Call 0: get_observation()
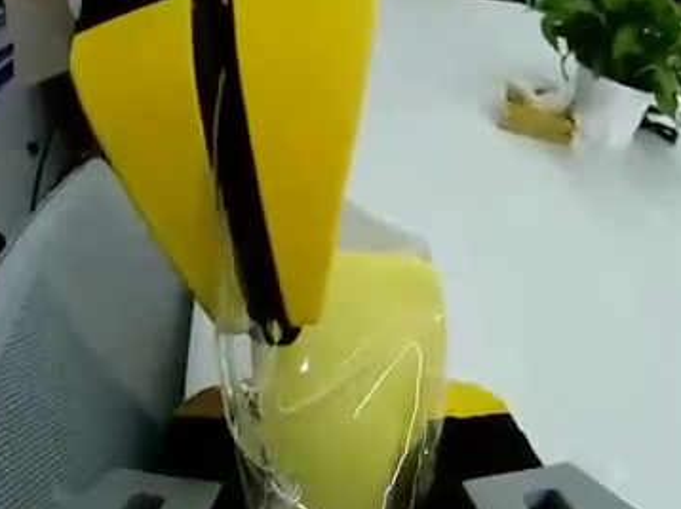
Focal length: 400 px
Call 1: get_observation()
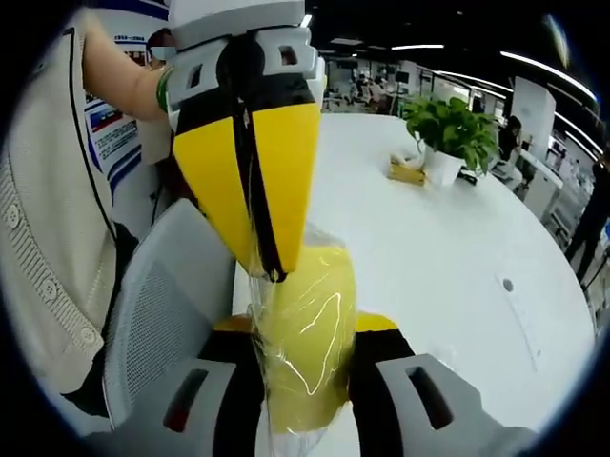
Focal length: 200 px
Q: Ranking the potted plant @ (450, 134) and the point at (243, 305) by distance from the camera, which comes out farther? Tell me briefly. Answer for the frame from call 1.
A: The potted plant @ (450, 134), I'd say.
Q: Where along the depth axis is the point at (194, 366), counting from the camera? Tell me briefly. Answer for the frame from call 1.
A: The depth is 5.3 centimeters.
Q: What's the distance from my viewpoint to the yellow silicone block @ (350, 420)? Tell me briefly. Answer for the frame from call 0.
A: It's 7.7 centimeters away.
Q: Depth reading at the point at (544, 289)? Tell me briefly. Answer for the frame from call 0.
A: Its depth is about 39.4 centimeters.
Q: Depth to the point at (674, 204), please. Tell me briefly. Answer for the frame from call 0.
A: The point at (674, 204) sits about 48.1 centimeters away.
